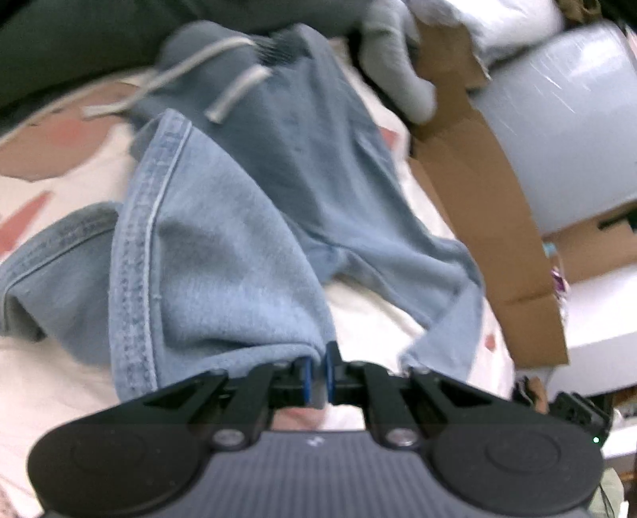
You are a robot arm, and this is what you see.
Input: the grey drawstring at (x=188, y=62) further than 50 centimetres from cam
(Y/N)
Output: N.
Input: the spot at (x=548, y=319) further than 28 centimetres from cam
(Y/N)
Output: Y.
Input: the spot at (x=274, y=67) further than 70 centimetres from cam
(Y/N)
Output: N.
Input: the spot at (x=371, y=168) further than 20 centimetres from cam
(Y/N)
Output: Y.
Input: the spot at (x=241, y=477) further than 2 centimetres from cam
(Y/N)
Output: Y.
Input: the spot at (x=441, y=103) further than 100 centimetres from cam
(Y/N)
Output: N.
